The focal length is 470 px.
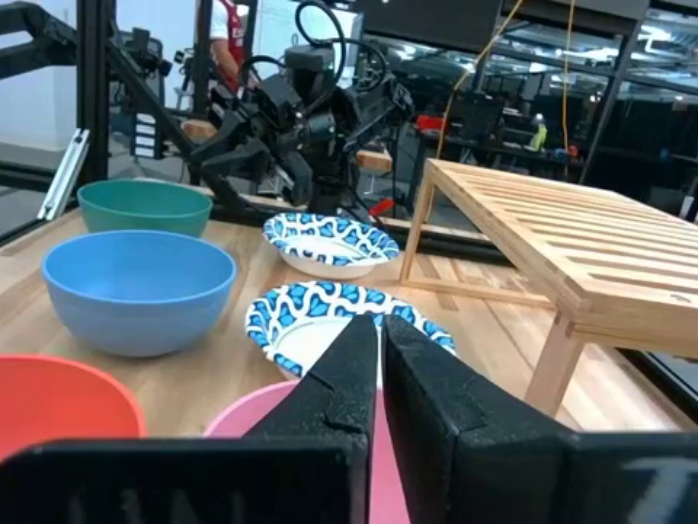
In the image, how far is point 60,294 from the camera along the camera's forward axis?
0.324m

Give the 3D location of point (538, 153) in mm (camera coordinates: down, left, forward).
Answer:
(-922, -1615, 4039)

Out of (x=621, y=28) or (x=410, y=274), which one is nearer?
(x=410, y=274)

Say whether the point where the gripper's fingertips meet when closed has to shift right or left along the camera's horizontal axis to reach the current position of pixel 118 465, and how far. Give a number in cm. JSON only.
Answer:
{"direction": "left", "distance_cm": 2.6}

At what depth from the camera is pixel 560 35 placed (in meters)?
3.939

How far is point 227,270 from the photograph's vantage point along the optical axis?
41.8cm

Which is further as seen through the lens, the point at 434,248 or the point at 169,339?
the point at 434,248

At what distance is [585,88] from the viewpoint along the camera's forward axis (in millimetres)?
4037

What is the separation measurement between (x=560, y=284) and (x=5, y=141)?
14.133 feet

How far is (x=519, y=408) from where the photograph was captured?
0.066 metres

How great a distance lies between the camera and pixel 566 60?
13.055 ft

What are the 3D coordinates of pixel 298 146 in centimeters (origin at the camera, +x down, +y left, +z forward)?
(-14.5, 6.3, 59.4)

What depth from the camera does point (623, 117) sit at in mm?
4132

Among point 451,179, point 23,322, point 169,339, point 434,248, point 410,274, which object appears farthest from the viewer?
point 434,248

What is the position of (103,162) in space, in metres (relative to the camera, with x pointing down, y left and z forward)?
(-0.152, 0.375, 0.716)

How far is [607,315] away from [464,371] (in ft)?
0.589

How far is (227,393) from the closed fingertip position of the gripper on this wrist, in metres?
0.289

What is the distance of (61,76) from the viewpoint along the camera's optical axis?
338.8cm

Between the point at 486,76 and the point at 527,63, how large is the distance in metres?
0.355

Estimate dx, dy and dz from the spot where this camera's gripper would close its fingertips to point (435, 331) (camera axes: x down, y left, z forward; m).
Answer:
(0.045, -0.069, 0.324)

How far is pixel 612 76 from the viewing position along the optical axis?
13.136 feet

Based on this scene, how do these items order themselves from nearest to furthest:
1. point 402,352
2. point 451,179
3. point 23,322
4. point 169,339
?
point 402,352, point 169,339, point 23,322, point 451,179

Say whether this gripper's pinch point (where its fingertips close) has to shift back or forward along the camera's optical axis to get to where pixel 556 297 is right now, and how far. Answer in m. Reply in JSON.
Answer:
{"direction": "forward", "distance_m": 0.137}

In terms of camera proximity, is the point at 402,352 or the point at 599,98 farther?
the point at 599,98

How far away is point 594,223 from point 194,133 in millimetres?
1673

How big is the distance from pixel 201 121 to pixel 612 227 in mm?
1720

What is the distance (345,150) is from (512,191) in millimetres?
301
